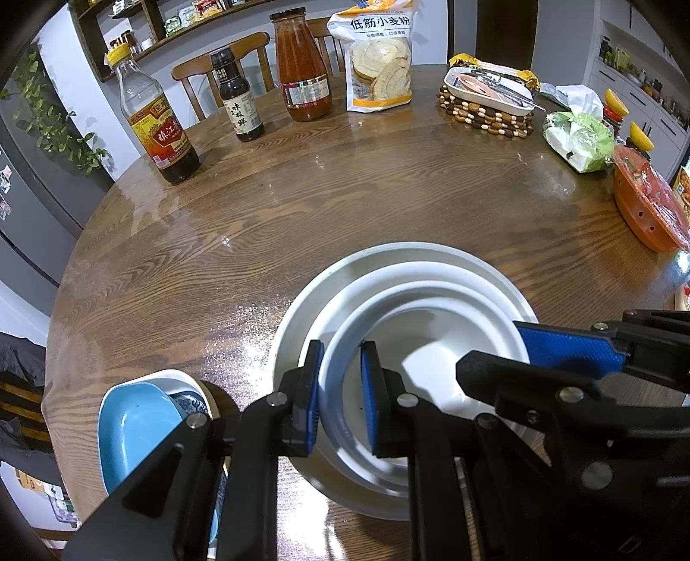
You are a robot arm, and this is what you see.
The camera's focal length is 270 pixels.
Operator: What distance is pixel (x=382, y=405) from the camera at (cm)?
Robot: Pixel (x=382, y=405) sits about 7.7cm away.
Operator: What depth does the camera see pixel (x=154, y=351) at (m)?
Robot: 0.194m.
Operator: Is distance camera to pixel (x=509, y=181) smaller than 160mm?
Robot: Nope.
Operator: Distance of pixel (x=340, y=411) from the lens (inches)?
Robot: Close to 3.6in.
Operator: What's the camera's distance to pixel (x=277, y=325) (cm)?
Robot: Approximately 19.3cm.
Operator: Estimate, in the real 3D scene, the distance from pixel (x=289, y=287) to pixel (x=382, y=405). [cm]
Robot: Roughly 14.7cm in a straight line.
